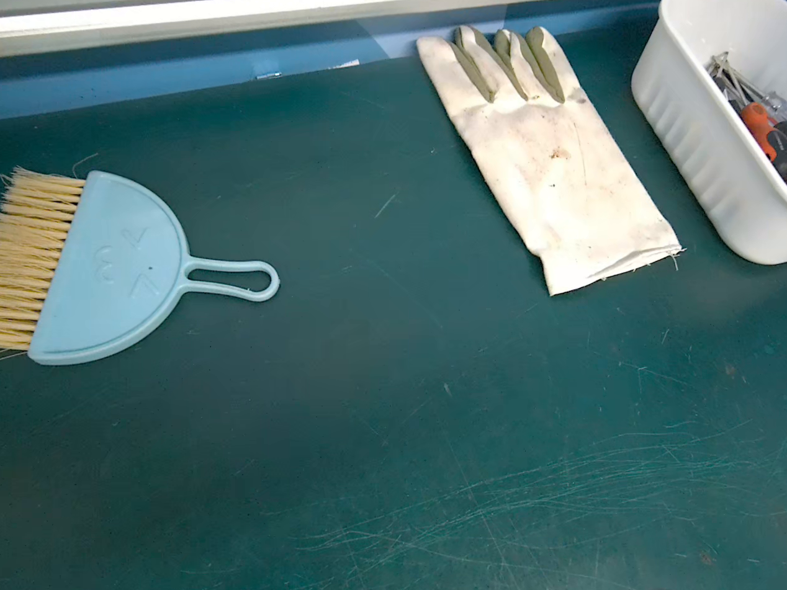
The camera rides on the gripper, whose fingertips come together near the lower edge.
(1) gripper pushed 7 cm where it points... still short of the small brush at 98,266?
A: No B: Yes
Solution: B
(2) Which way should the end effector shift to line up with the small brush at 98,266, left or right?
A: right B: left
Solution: B
